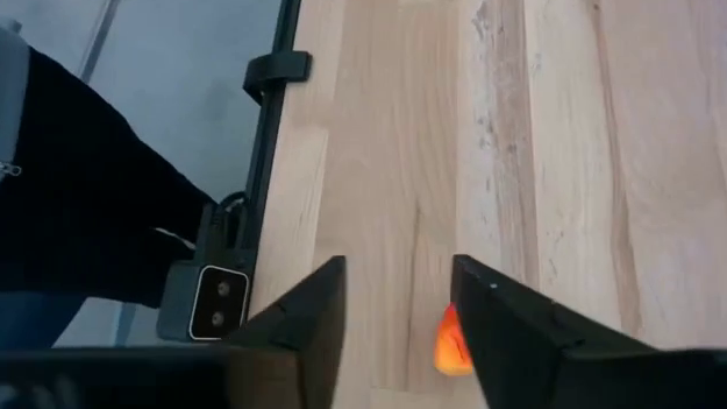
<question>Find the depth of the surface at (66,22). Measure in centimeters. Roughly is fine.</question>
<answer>That's 194 cm.</answer>
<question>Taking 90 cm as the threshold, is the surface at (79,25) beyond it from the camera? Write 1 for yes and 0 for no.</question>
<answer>1</answer>
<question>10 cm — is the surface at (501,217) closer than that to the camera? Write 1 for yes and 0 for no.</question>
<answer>0</answer>
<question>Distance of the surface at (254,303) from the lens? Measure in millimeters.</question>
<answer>It's roughly 258 mm from the lens.</answer>
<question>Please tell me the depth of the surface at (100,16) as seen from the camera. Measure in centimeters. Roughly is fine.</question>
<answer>Its depth is about 186 cm.</answer>
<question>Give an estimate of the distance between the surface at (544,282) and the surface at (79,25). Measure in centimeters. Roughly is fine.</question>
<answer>Roughly 249 cm.</answer>
